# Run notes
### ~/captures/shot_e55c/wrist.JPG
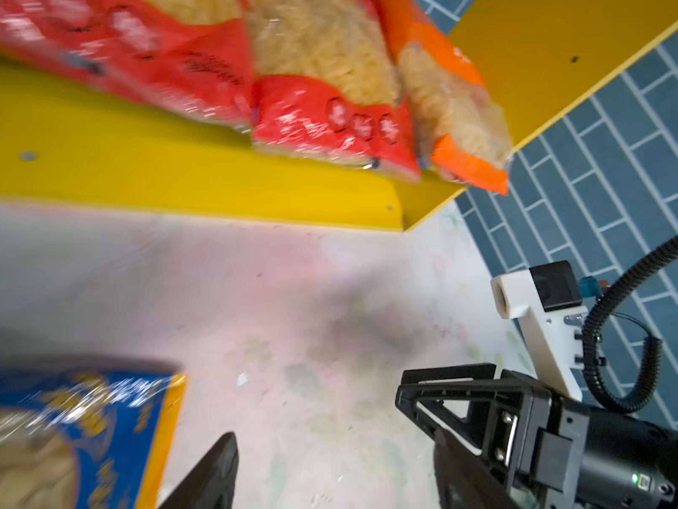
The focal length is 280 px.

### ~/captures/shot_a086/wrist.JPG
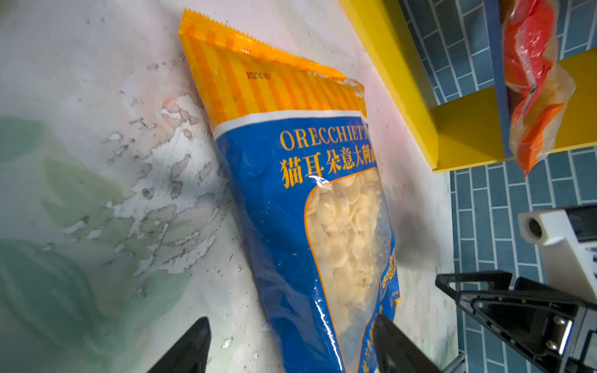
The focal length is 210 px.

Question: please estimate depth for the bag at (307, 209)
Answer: The range from the camera to the bag at (307, 209) is 13.1 centimetres.

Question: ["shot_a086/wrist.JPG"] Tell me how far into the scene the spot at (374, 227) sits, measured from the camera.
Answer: The estimated depth of the spot at (374, 227) from the camera is 18.8 centimetres.

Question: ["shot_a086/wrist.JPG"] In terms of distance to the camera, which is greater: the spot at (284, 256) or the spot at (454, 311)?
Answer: In terms of distance to the camera, between the spot at (284, 256) and the spot at (454, 311) the larger belongs to the spot at (454, 311).

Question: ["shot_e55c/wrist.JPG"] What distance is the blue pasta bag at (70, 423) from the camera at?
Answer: From the lens, the blue pasta bag at (70, 423) is about 17.4 centimetres away.

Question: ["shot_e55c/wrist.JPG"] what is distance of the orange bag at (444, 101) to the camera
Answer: The orange bag at (444, 101) appears at a camera distance of 29.0 centimetres.

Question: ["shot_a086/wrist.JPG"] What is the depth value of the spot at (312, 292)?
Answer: The spot at (312, 292) sits 12.5 centimetres from the camera.

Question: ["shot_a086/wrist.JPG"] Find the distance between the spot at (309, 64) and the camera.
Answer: The camera depth at the spot at (309, 64) is 17.6 centimetres.

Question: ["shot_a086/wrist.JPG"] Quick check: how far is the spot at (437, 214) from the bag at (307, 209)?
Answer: The Euclidean distance from the spot at (437, 214) to the bag at (307, 209) measures 55.1 centimetres.

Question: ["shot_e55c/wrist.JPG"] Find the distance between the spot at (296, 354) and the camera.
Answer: From where the picture was taken, the spot at (296, 354) is about 30.6 centimetres away.

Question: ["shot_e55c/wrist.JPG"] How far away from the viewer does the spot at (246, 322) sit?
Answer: By my estimate, the spot at (246, 322) is 29.2 centimetres from the camera.

